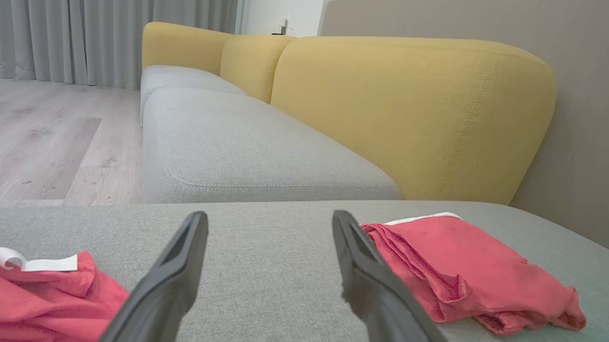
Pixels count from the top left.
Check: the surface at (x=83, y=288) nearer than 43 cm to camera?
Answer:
Yes.
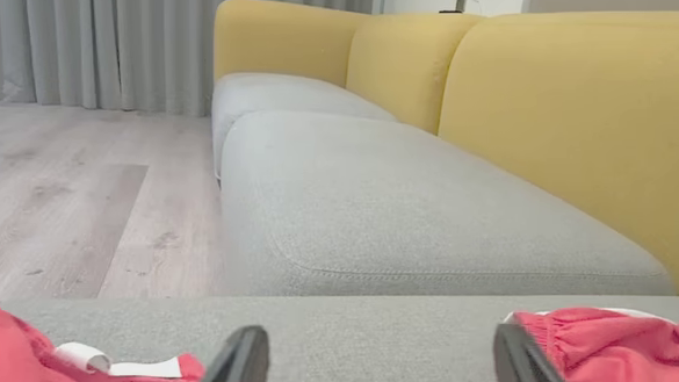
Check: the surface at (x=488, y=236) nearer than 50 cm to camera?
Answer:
No.
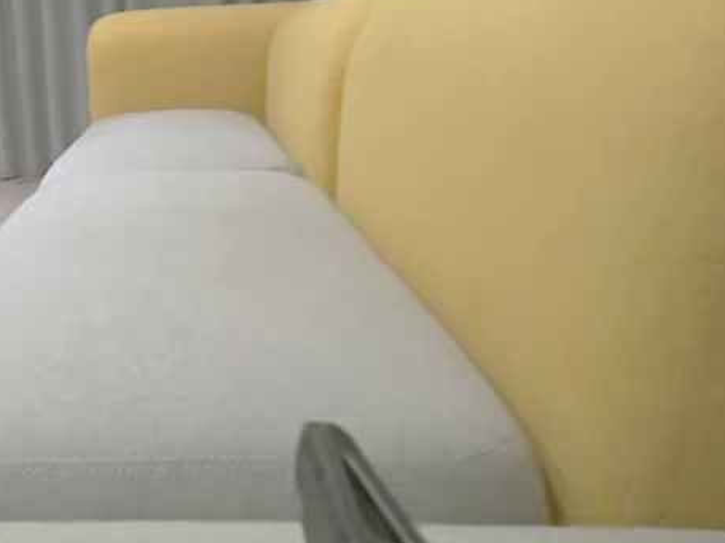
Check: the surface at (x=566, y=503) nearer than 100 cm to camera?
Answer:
Yes.
